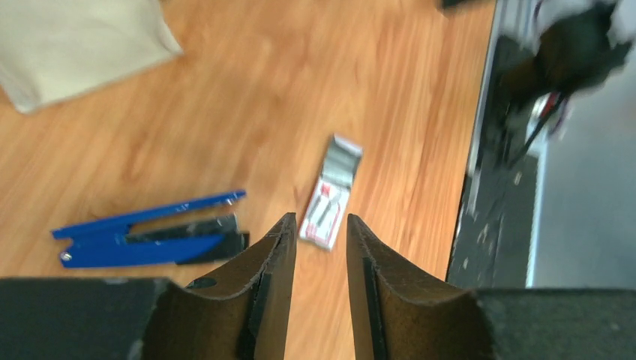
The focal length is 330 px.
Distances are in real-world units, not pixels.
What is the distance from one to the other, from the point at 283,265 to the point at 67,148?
0.994ft

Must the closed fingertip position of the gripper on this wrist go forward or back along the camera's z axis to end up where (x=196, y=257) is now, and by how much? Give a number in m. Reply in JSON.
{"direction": "forward", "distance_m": 0.133}

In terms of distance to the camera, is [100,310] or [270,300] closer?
[100,310]

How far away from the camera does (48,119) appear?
0.29m

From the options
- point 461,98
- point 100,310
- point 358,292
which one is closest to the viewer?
point 100,310

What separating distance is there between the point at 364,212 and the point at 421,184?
0.289 ft

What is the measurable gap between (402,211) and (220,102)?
0.788ft

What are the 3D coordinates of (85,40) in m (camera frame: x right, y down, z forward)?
(-0.202, -0.120, 0.271)

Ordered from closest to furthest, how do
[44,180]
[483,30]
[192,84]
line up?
1. [44,180]
2. [192,84]
3. [483,30]

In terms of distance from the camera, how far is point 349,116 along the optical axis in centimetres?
39.1

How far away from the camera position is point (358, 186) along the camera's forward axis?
14.77 inches

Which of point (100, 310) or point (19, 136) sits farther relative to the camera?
point (19, 136)

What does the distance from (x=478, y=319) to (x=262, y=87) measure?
0.36 metres

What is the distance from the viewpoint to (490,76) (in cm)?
47.7

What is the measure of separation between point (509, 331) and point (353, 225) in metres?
0.10

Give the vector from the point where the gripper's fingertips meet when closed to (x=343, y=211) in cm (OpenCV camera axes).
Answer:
(2.3, 1.4, 20.5)

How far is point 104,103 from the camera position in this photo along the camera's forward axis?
1.012 ft

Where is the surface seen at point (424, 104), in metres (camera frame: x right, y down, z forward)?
(0.133, -0.104, 0.429)

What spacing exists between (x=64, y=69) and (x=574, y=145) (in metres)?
0.66

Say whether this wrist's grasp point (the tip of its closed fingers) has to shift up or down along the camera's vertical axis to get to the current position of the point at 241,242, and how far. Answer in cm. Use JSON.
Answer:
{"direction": "down", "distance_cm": 3.7}

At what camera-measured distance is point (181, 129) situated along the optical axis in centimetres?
32.6

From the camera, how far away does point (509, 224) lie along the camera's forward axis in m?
0.43

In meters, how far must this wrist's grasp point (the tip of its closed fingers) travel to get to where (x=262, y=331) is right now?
0.09

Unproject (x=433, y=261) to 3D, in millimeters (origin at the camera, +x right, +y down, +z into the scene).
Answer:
(131, 94, 386)

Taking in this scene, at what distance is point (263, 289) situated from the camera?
6.8 cm

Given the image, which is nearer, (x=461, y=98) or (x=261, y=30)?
(x=261, y=30)

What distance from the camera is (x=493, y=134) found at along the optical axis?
1.475 ft
